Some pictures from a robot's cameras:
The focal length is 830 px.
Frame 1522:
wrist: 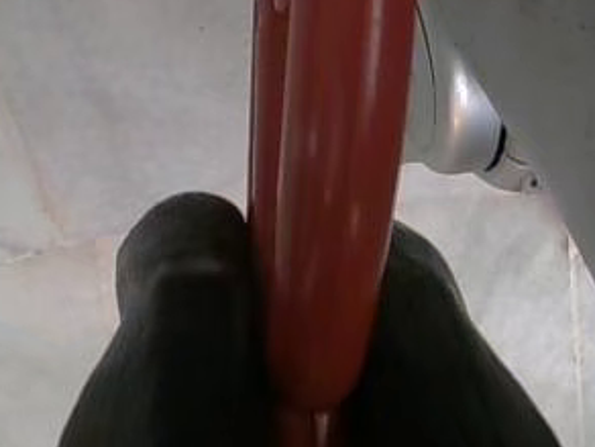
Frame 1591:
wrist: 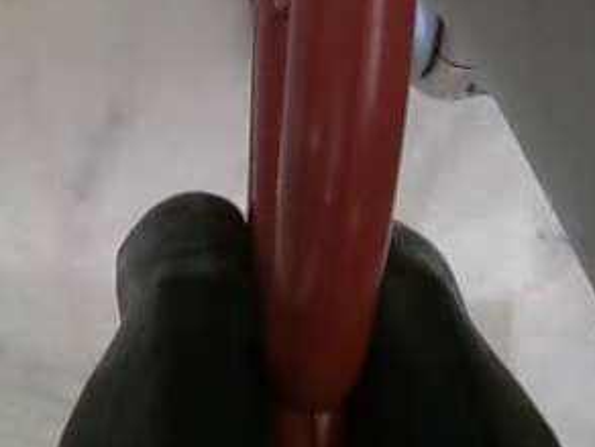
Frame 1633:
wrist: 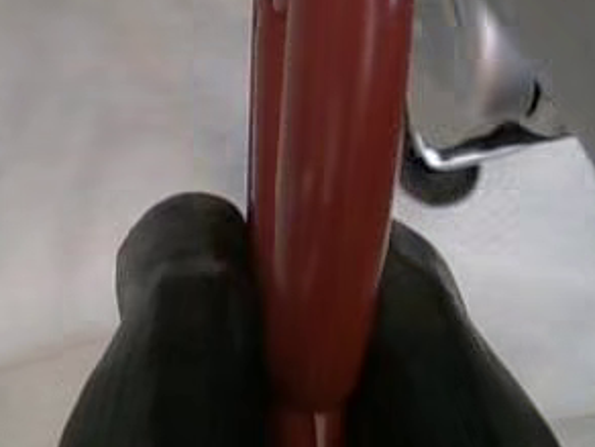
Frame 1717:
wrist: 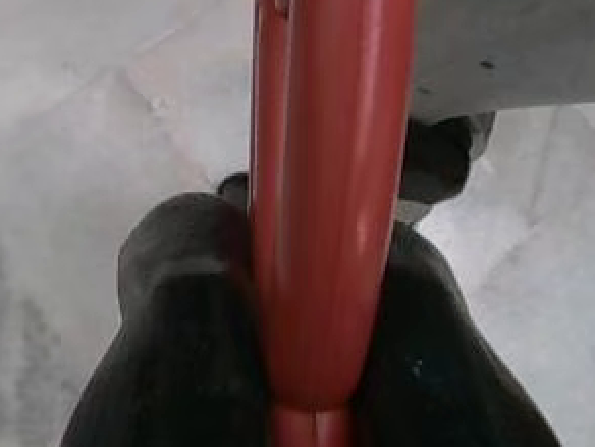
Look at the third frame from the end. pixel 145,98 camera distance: 0.581 meters
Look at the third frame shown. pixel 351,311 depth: 0.066 meters
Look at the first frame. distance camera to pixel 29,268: 0.626 meters
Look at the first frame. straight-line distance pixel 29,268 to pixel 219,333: 0.596 meters
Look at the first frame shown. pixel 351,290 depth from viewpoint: 0.063 meters
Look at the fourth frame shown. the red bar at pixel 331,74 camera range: 0.062 meters
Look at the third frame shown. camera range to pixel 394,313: 0.070 meters
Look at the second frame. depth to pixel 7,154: 0.585 meters
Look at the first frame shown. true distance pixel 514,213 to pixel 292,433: 0.592 meters
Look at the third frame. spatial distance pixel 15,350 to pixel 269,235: 0.658 meters
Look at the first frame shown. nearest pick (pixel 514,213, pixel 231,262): pixel 231,262
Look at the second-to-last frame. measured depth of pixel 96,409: 0.065 meters
